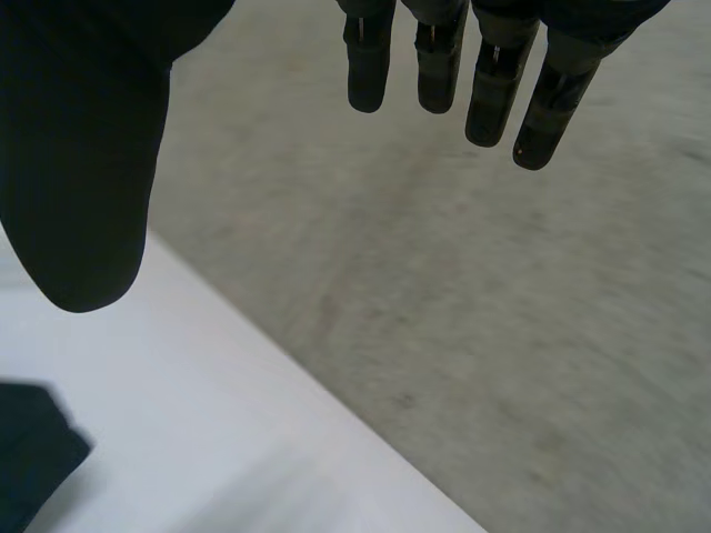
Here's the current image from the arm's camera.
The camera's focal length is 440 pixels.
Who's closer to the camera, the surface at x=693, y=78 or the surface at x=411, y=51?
The surface at x=693, y=78

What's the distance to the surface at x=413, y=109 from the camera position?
663 mm

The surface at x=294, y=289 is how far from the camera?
731 mm

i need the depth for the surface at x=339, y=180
705 mm

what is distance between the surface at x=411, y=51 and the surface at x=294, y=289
417 mm

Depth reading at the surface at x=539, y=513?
598 mm

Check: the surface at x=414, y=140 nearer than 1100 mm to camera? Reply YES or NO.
YES

